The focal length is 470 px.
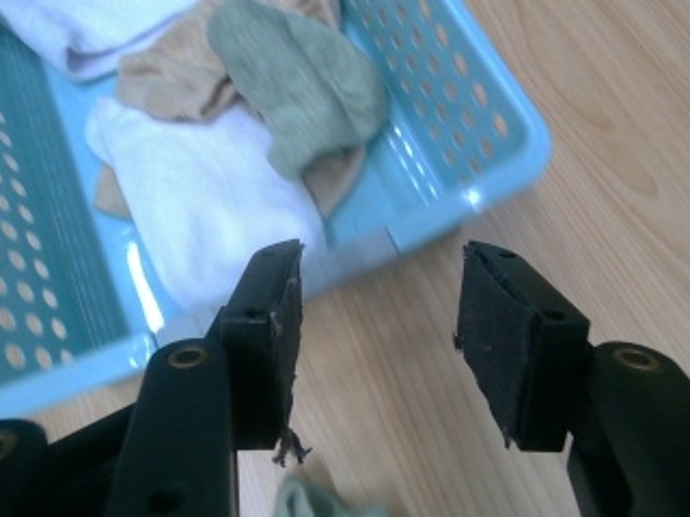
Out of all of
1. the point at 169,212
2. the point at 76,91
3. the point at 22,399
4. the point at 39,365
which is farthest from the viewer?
the point at 76,91

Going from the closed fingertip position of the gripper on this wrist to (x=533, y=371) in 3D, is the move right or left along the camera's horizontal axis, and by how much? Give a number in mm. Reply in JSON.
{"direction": "right", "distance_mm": 23}

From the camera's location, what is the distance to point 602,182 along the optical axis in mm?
245

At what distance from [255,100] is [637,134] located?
0.661ft

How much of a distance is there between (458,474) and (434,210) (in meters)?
0.12

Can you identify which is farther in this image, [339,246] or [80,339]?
[80,339]

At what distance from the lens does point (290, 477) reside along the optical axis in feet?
0.67

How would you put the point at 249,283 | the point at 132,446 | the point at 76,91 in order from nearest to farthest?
1. the point at 132,446
2. the point at 249,283
3. the point at 76,91

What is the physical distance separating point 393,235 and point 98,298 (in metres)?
0.16

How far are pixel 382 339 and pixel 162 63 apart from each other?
0.613ft

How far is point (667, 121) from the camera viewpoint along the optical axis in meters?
0.26

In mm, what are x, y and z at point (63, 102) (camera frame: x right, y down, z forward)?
(-159, -88, 258)

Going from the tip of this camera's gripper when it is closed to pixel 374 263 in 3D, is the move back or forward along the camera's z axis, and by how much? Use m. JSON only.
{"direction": "forward", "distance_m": 0.036}

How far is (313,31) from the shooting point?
229 mm

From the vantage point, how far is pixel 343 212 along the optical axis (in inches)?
9.31

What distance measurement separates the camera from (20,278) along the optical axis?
191 mm

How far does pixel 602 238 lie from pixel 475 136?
0.310 feet

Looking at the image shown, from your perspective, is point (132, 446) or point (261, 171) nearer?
point (132, 446)

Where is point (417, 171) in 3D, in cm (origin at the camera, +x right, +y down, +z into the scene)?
(3.7, -4.5, 24.3)

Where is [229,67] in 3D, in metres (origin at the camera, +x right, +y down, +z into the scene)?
(-0.053, -0.087, 0.212)

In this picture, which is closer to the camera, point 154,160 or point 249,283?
point 249,283

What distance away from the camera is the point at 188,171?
0.719 feet

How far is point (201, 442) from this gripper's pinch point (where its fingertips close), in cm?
6.4

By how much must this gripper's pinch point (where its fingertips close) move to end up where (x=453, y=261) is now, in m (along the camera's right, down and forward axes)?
(0.047, -0.007, 0.120)

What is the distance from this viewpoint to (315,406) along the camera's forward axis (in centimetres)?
21.3

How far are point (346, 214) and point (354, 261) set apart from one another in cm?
9.2

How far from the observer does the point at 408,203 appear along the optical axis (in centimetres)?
23.8
